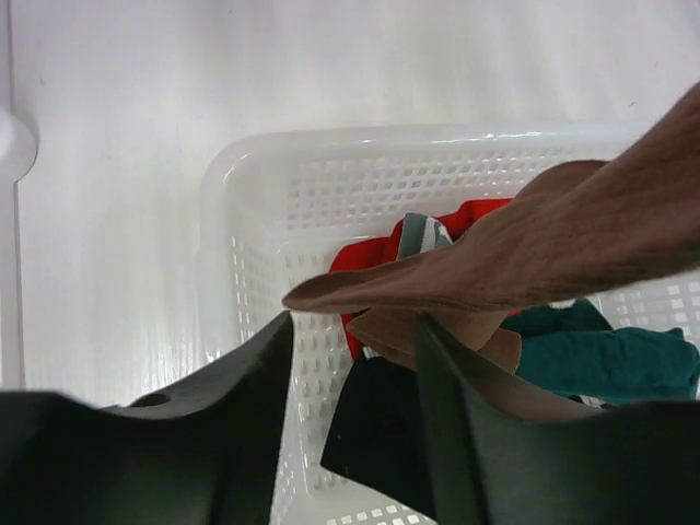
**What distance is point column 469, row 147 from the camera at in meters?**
0.261

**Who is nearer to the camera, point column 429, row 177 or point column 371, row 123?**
point column 429, row 177

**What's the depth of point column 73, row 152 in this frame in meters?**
0.309

